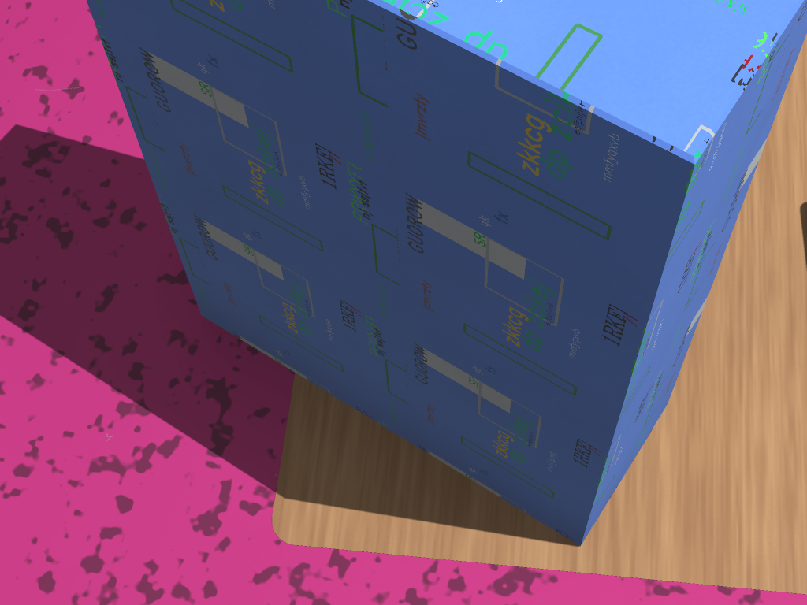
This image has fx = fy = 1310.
Quick check: how far is the surface at [92, 317] from the surface at [569, 412]?
Answer:
About 18.8cm.
Is distance camera to the surface at [92, 317] smaller than 20cm? True or false?
Answer:
False.
depth of the surface at [176, 254]
Answer:
About 45.1cm.
Does the surface at [569, 412] fall at a range of less than 43cm from the camera? True or false?
Answer:
True.
Where along the depth axis is the surface at [266, 29], counting from the camera?
Answer:
About 26.1cm.
What is the direct line distance between the surface at [124, 343] and the surface at [176, 254]?
Answer:
About 3.6cm.
Quick one: depth of the surface at [503, 465]?
Answer:
About 38.1cm.
